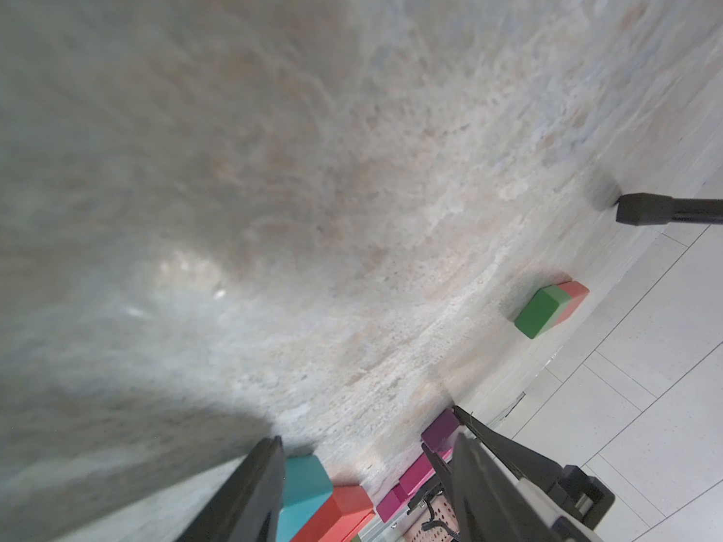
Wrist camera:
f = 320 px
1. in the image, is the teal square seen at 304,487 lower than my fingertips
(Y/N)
Y.
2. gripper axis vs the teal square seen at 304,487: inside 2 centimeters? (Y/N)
N.
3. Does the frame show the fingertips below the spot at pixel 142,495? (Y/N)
N.
